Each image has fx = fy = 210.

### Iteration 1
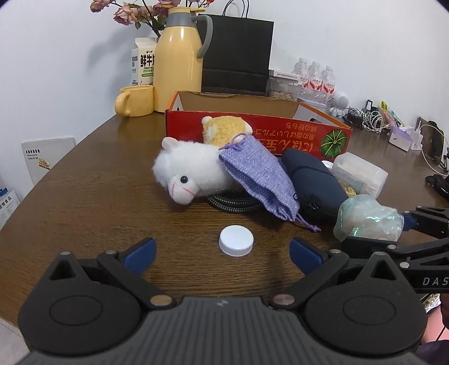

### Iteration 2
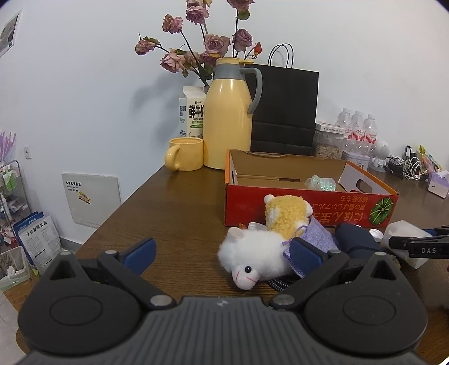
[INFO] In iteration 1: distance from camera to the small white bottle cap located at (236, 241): 17.0 centimeters.
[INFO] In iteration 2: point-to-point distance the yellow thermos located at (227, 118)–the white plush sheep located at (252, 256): 41.3 centimeters.
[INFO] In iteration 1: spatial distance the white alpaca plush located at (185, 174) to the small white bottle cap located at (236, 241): 7.4 centimeters.
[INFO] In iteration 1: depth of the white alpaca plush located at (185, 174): 18.7 centimeters.
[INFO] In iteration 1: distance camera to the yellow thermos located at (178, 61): 46.1 centimeters.
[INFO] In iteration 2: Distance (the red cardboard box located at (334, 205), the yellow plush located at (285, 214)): 11.9 centimeters.
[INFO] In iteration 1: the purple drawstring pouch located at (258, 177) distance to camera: 18.3 centimeters.
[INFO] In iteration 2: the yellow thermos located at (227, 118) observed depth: 52.2 centimeters.
